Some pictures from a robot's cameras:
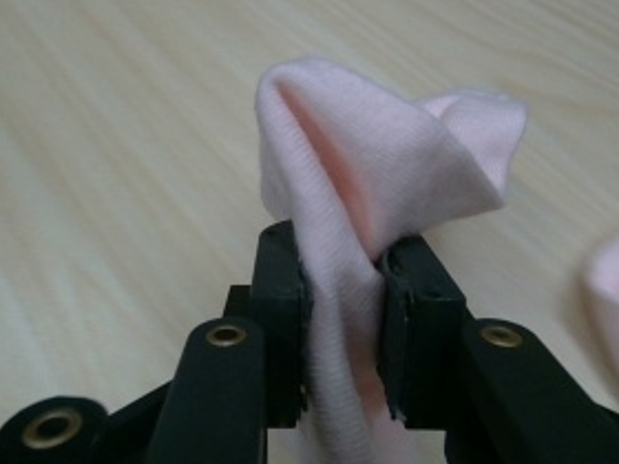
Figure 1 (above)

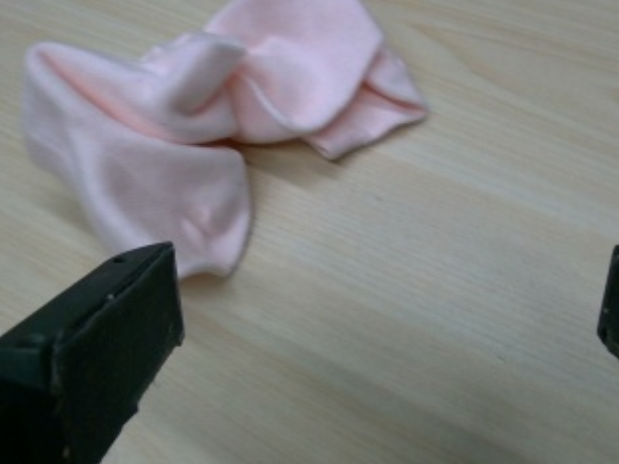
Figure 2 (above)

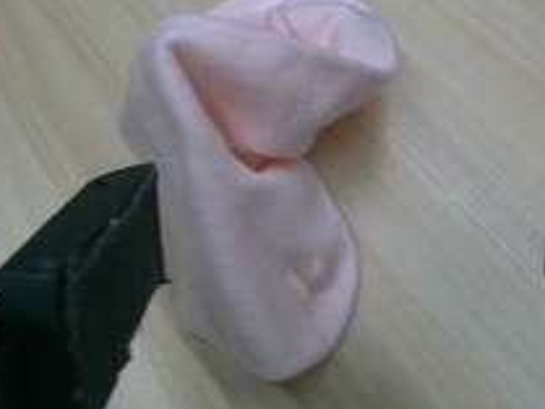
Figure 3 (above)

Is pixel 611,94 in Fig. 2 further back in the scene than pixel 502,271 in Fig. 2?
Yes.
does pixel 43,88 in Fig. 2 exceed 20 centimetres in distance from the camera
No.
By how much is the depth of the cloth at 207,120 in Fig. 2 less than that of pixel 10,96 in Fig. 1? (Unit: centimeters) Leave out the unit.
6.5
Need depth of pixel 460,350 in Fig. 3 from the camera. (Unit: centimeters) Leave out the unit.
14.8
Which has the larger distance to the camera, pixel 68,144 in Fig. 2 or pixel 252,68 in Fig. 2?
pixel 252,68 in Fig. 2
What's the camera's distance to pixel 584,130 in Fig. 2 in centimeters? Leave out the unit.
15.6
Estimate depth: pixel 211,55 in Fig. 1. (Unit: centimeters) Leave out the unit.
21.5
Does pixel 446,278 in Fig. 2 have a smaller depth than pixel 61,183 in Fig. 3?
Yes.
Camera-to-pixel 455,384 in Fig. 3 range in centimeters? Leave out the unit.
14.4
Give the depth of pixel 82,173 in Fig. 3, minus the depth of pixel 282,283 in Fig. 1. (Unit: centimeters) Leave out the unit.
10.4
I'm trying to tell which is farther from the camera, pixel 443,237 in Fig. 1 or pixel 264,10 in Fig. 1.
pixel 264,10 in Fig. 1
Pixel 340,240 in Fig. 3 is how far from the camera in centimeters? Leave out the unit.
15.6
